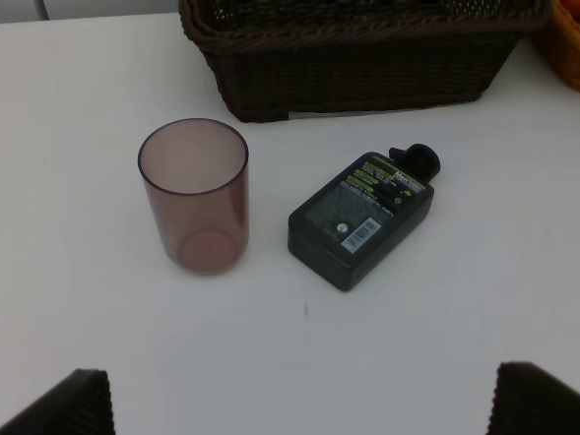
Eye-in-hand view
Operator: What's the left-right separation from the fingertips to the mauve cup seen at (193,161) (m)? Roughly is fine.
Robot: Left: 0.07 m.
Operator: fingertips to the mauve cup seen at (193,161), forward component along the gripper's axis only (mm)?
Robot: 306 mm.
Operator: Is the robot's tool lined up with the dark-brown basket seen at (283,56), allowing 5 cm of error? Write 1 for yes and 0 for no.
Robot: 1
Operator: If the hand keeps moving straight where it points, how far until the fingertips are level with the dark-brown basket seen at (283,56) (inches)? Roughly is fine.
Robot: 15 in.
